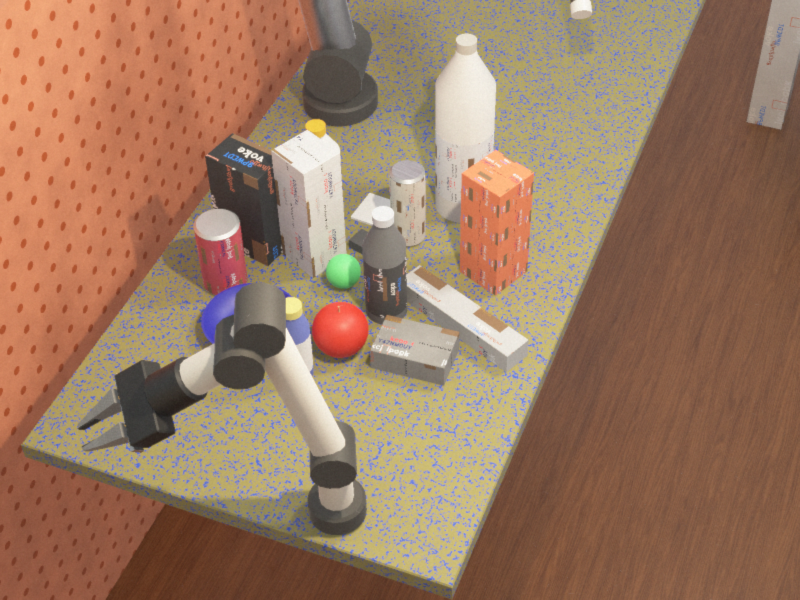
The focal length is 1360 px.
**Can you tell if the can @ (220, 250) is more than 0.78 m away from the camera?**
yep

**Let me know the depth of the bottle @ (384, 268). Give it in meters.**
1.89 m

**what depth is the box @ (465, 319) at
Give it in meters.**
1.93 m

